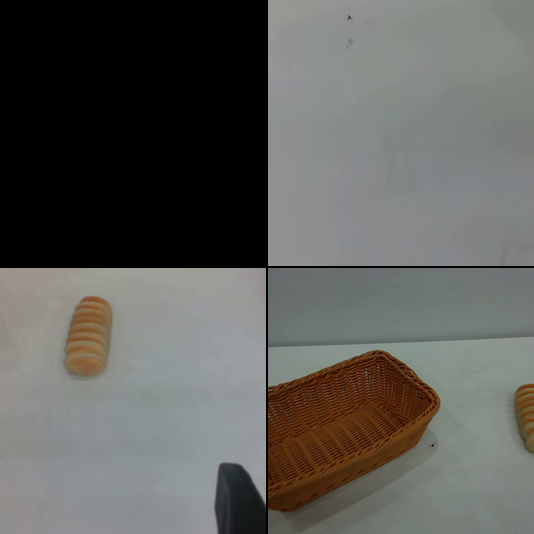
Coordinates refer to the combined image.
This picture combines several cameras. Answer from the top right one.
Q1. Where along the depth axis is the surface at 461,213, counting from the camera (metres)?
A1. Somewhere near 0.433m.

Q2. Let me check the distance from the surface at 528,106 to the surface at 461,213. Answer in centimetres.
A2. roughly 8.6cm

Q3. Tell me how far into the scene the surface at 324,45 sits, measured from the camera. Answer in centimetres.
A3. 49.7cm, roughly.

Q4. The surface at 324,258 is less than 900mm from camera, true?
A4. Yes.

